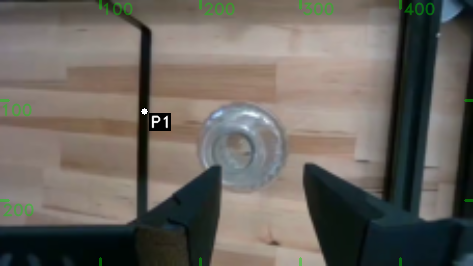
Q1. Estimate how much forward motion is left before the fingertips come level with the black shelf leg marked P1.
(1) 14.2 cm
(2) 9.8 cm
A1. 1

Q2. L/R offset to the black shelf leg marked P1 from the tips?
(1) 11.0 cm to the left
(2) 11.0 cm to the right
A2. 1

